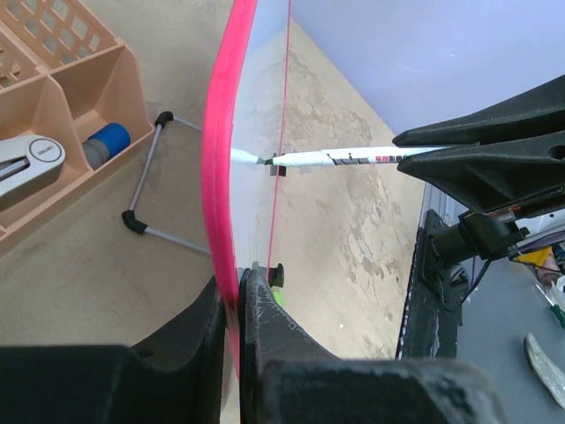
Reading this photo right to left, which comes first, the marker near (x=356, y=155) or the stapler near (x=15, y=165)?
the marker
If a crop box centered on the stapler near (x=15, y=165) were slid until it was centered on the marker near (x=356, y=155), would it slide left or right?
right
